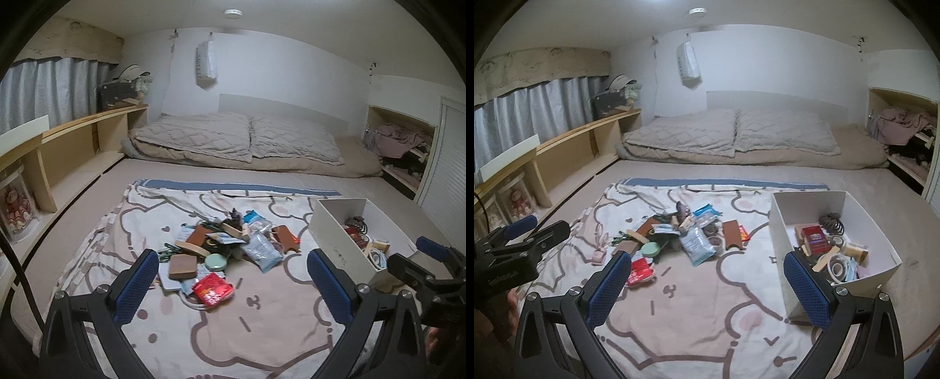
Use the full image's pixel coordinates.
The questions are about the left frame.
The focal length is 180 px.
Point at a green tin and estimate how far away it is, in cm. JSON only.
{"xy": [215, 261], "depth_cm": 40.2}
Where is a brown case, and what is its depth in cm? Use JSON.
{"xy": [182, 266], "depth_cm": 37.5}
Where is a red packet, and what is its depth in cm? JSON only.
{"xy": [214, 288], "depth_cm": 33.9}
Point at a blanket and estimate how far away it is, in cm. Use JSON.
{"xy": [262, 320], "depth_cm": 30.5}
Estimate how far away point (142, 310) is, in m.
0.281
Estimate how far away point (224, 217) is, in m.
0.585
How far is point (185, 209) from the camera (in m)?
0.603
